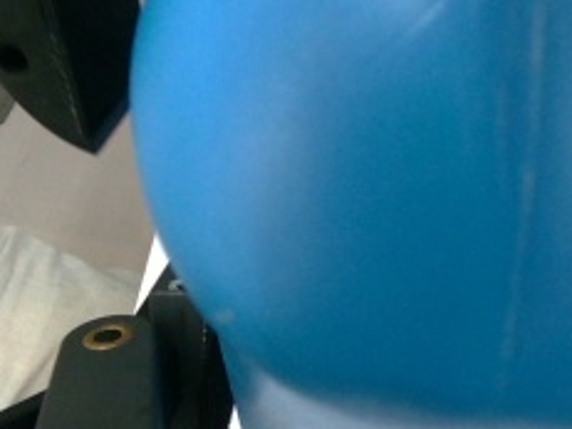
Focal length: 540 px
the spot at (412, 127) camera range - 43 mm
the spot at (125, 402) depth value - 64 mm
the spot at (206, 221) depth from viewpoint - 51 mm
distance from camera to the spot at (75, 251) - 1094 mm
